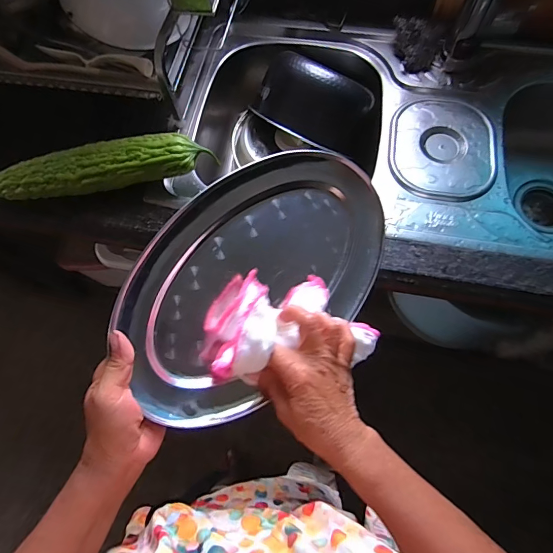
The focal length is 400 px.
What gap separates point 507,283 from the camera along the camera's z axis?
54.7cm

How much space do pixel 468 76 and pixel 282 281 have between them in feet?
1.752

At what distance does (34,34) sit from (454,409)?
1486 mm

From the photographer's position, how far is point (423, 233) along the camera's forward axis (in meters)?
0.577

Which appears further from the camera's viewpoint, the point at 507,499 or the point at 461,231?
the point at 507,499

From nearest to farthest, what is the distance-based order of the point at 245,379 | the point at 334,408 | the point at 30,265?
the point at 334,408
the point at 245,379
the point at 30,265

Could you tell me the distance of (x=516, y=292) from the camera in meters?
0.549

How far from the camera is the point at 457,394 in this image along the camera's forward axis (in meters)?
1.366

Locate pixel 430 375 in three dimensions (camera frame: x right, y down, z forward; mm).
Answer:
(533, 334, 1431)

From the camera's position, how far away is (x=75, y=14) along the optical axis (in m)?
0.592

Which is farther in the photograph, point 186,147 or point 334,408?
point 186,147

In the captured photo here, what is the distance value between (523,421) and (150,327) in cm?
126.7

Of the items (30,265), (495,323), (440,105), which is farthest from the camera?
(30,265)

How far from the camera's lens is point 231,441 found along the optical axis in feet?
3.924

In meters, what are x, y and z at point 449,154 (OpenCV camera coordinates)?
(0.281, -0.199, 0.632)

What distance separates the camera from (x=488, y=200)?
60.2cm

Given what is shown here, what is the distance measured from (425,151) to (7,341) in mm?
1307

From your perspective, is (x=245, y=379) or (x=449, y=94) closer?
(x=245, y=379)

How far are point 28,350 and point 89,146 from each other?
0.984 m

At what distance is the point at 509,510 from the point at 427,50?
1.267 metres

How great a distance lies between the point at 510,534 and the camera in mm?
1220

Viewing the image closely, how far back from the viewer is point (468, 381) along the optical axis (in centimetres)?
135.0

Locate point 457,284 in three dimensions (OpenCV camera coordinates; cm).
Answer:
(24.6, 0.8, 54.8)
